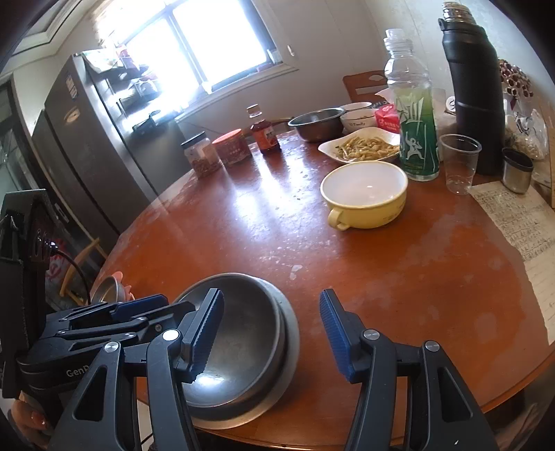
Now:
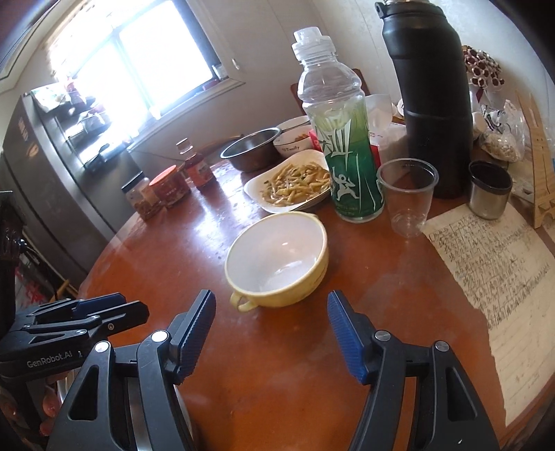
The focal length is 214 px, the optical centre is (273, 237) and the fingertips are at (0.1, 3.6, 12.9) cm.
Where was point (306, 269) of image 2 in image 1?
[395, 194]
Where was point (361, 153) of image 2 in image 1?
[428, 125]
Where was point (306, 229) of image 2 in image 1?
[389, 172]
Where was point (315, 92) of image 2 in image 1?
[400, 74]
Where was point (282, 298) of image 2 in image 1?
[376, 215]
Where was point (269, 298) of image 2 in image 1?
[366, 212]
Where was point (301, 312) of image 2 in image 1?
[384, 236]
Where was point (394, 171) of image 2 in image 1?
[451, 141]
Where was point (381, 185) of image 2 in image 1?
[441, 150]
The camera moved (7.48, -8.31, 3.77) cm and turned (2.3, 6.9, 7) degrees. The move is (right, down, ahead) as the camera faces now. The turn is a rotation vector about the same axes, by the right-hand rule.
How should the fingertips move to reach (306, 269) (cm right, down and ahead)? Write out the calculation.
Same point in image 1: (395, 194)
Lens distortion: too large to triangulate
Depth ≈ 23.2 cm
Right of the camera = (x − centre x) × depth ÷ focal length = (306 − 273) × 23.2 ÷ 214 = 3.6 cm
Down from the camera = (y − centre y) × depth ÷ focal length = (269 − 237) × 23.2 ÷ 214 = 3.5 cm
Offset = (right, down, depth) − fingertips = (3.6, 3.5, 23.2) − (0.1, 3.6, 12.9) = (3.5, -0.1, 10.3) cm
Between the fingers? no
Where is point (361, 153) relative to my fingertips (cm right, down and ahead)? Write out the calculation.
Same point in image 1: (428, 125)
Lens distortion: too large to triangulate
Depth ≈ 19.8 cm
Right of the camera ≈ 9.2 cm
Down from the camera ≈ -8.7 cm
Offset = (right, down, depth) − fingertips = (9.2, -8.7, 19.8) − (0.1, 3.6, 12.9) = (9.1, -12.3, 6.9) cm
Between the fingers? no
